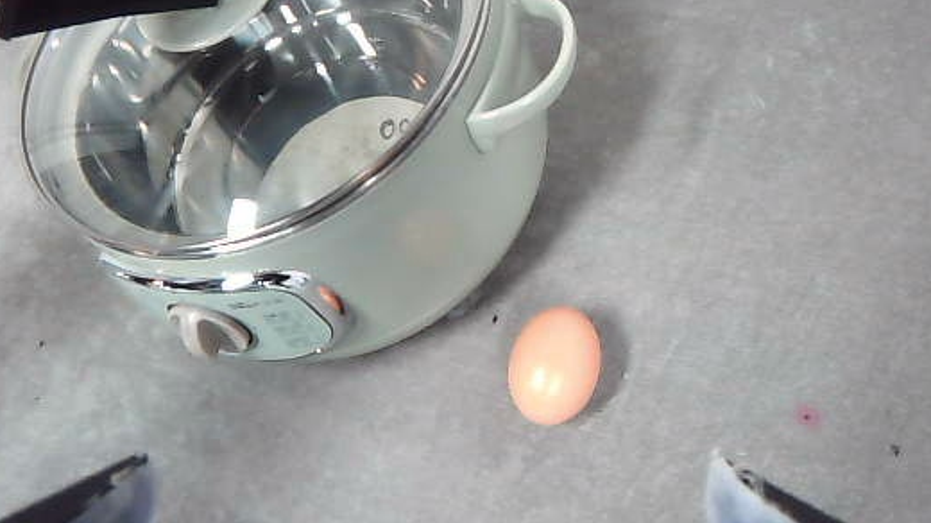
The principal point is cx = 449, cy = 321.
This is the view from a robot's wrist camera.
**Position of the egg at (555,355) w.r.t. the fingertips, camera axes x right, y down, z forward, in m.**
(0.049, -0.010, 0.236)

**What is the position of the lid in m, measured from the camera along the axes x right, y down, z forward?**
(-0.148, -0.109, 0.462)

